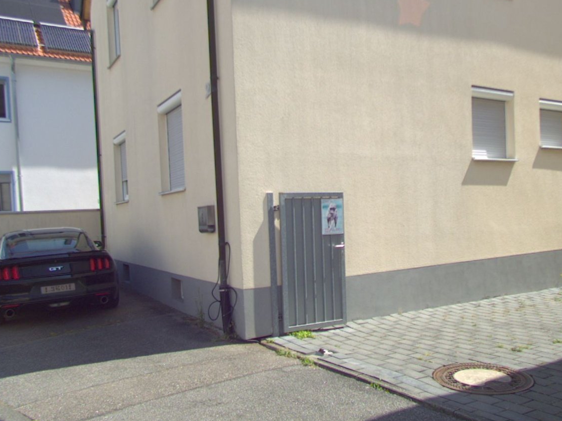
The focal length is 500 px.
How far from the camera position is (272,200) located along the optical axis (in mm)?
5710

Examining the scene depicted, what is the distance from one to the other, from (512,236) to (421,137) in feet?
8.11

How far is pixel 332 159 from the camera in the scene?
6.16m

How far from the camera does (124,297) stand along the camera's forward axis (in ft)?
29.0

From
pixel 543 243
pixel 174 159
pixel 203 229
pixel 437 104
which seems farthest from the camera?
pixel 543 243

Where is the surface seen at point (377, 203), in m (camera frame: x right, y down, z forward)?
(1.27, -0.09, 6.56)

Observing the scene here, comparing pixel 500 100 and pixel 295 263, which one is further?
pixel 500 100

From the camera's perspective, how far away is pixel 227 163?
5749 mm

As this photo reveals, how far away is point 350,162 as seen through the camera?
6.32m

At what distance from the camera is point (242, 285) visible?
5.53 meters

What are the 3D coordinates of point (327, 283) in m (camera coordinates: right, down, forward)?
(0.56, 0.86, 5.95)

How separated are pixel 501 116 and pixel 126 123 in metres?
6.75

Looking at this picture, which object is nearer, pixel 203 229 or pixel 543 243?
pixel 203 229

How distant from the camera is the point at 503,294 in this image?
773cm

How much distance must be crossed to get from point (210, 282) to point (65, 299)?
2.16 m

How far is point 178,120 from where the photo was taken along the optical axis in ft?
24.5

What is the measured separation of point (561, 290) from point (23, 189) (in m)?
14.9

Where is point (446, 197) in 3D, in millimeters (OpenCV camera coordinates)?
(2397, -185, 7206)

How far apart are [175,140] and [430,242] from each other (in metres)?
4.11

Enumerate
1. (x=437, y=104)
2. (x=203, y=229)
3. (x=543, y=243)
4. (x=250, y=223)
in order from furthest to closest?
(x=543, y=243)
(x=437, y=104)
(x=203, y=229)
(x=250, y=223)

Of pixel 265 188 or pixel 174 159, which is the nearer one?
pixel 265 188

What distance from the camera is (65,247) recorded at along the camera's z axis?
700 cm

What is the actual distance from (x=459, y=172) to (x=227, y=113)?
3.69 m
